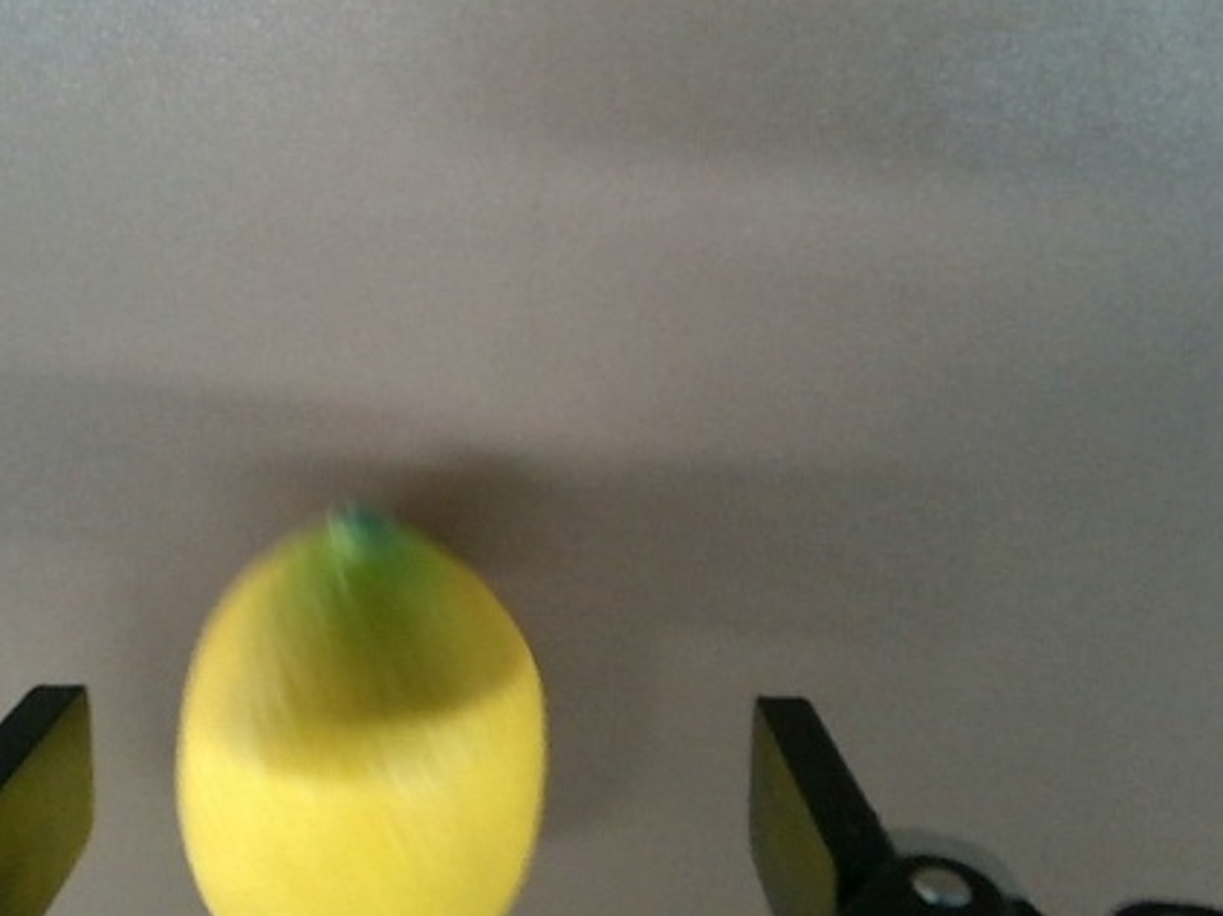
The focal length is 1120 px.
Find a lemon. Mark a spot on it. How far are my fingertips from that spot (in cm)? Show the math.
Where the fingertips would meet: pixel (424, 751), depth: about 16.4 cm
Lemon: pixel (359, 732), depth: about 15.9 cm
Ahead = object depth - fingertip depth = 15.9 - 16.4 = -0.5 cm
Right of the fingertips: about -0.9 cm
Down from the fingertips: about -0.5 cm
Total distance = sqrt(ahead^2 + right^2 + down^2) = sqrt((-0.5)^2 + (-0.9)^2 + (-0.5)^2) = 1.1 cm
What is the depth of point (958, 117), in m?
0.193
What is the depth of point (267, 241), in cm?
20.5
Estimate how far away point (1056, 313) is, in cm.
20.2
